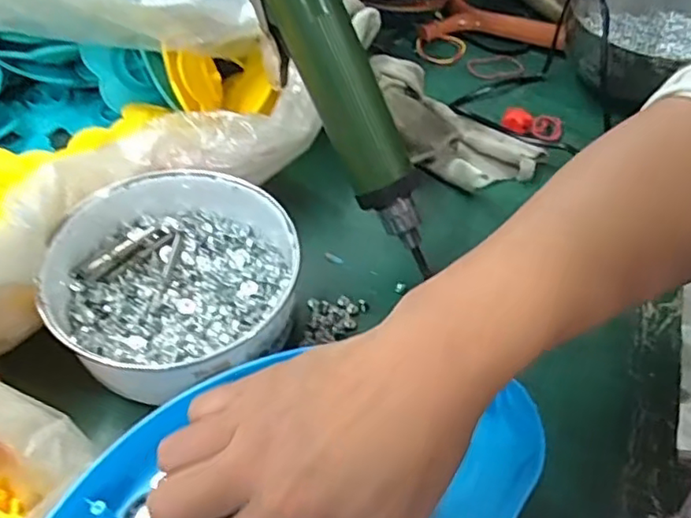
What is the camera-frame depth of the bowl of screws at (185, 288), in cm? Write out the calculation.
Edges: (37, 288), (296, 288)
True size parallel to the image plane ≈ 15.3 cm
Apparent size = 296 - 37 = 259 px
Focal length ≈ 610 px
Depth = focal length · true size / apparent size = 610 · 15.3 / 259 = 36.0 cm
